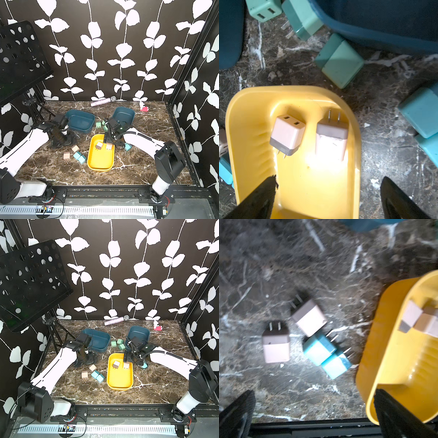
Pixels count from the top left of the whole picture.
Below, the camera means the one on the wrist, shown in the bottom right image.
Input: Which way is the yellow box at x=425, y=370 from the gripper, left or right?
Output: Right.
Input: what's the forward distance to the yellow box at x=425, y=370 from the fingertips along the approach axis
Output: Approximately 12.8 centimetres.
